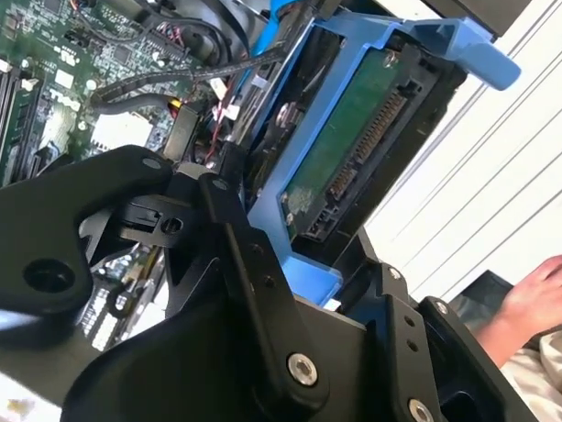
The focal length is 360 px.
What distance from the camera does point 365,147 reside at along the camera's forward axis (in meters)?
0.117

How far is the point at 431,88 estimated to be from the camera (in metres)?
0.108

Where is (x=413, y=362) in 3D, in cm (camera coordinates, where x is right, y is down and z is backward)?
(3.0, 3.4, -8.2)

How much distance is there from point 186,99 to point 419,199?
0.868 ft

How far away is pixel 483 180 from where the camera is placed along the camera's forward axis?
1.269 feet

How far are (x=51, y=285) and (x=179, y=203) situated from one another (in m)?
0.047

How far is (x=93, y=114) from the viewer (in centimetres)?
32.5

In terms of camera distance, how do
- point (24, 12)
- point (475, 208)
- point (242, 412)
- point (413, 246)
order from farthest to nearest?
1. point (413, 246)
2. point (475, 208)
3. point (24, 12)
4. point (242, 412)

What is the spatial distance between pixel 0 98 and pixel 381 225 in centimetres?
39.1

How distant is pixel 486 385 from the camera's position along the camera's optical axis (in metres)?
0.093

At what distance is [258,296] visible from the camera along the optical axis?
75mm

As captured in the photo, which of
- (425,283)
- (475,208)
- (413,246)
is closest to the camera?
(475,208)

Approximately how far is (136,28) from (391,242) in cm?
34.1

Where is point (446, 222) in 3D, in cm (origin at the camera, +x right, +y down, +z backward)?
(19.0, 1.3, -41.6)

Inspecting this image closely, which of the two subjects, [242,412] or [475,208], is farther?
[475,208]

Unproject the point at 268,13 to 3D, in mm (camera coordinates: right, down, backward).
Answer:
(-8, -119, -216)

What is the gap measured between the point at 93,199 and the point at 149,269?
0.338 meters

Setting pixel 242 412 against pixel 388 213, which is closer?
pixel 242 412

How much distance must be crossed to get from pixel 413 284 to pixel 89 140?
16.03 inches

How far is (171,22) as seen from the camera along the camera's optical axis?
27.9 cm

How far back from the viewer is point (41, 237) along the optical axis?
0.215ft

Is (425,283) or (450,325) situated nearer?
(450,325)

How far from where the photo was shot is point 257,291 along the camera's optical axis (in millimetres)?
77
